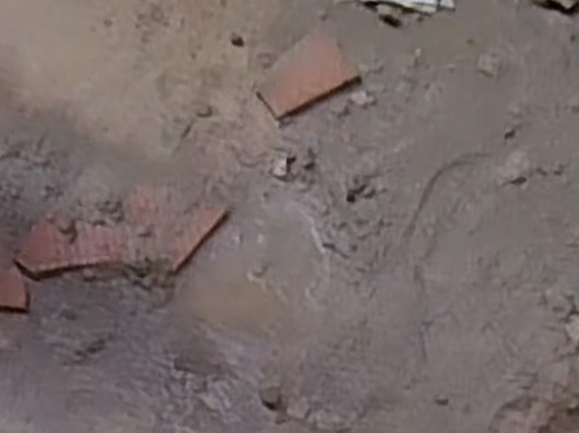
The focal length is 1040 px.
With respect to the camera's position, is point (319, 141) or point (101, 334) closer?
point (101, 334)

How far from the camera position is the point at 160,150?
2.334 feet

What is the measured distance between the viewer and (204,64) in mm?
753

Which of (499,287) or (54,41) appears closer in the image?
(499,287)

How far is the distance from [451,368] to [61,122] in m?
0.311

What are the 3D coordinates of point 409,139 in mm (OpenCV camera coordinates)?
(82, -52, 722)

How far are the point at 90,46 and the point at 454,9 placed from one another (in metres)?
0.267

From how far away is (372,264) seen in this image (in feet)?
2.202

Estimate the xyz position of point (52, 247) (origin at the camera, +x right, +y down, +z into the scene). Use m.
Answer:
(-0.149, 0.020, 0.659)

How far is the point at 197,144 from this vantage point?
2.348ft

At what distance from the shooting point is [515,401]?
62.7 centimetres

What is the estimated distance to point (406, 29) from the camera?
30.55 inches

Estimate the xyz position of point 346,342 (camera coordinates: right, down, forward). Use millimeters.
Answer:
(36, 78, 644)

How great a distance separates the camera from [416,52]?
2.507 ft

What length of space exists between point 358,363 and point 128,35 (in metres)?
0.297

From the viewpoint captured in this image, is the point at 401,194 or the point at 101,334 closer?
the point at 101,334

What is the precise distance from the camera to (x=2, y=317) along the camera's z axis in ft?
2.086

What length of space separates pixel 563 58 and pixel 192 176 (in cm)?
28.5

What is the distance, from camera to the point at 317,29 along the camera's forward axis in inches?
30.38

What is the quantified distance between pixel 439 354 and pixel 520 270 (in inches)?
3.20

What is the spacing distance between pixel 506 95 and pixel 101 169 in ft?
0.943
